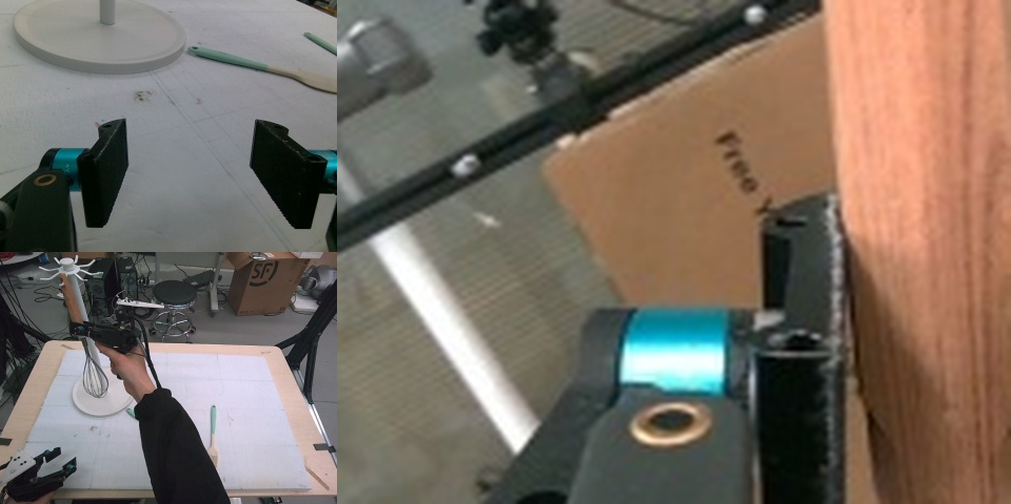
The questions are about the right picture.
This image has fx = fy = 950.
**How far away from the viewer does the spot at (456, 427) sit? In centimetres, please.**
That's 274.2 centimetres.

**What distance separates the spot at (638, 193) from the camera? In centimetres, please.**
About 174.4 centimetres from the camera.

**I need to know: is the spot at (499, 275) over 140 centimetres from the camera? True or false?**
True

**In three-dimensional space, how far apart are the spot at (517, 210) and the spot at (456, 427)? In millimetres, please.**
Straight line: 635 millimetres.

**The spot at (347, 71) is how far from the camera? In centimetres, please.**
I'd estimate 168.3 centimetres.

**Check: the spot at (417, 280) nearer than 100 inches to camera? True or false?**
True

